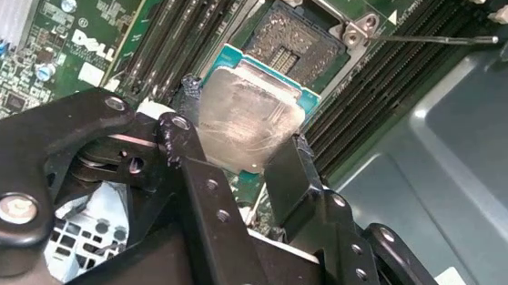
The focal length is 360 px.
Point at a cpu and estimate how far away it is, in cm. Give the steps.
Location: (245, 114)
Opposite edges: (200, 91), (285, 139)
Size in pixels = √((285 − 200)² + (139 − 91)²) = 98 px
Actual size ≈ 4.1 cm
Depth = focal length × actual size ÷ size in pixels = 360 × 4.1 ÷ 98 = 15.1 cm
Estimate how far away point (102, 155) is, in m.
0.10
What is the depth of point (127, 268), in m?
0.06
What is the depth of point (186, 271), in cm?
6.9
